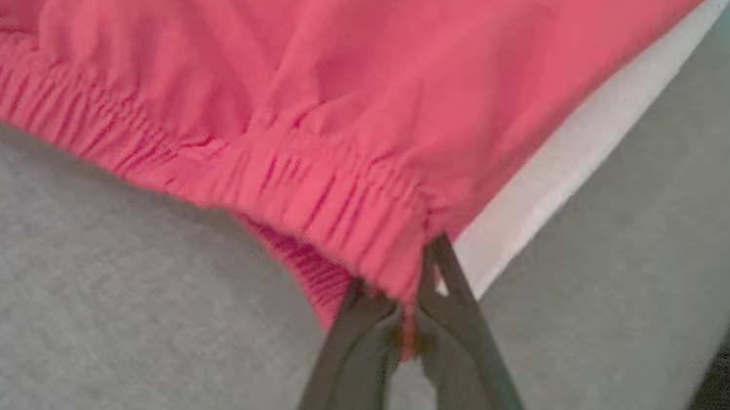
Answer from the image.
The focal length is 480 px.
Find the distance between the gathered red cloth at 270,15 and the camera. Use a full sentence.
Along the camera's viewing axis, the gathered red cloth at 270,15 is 16.2 cm out.
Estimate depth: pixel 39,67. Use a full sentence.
The depth of pixel 39,67 is 13.4 cm.
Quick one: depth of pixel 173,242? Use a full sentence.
Measured from the camera, pixel 173,242 is 14.7 cm away.
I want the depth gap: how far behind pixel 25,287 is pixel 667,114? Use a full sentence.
From the camera, pixel 667,114 is more distant than pixel 25,287 by 7.6 cm.
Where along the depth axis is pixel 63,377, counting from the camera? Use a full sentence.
The distance from the camera to pixel 63,377 is 13.0 cm.
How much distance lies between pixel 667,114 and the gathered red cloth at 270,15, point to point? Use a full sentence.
The actual distance between pixel 667,114 and the gathered red cloth at 270,15 is close to 18.2 cm.
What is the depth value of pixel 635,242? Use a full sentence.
From where the picture was taken, pixel 635,242 is about 18.5 cm away.
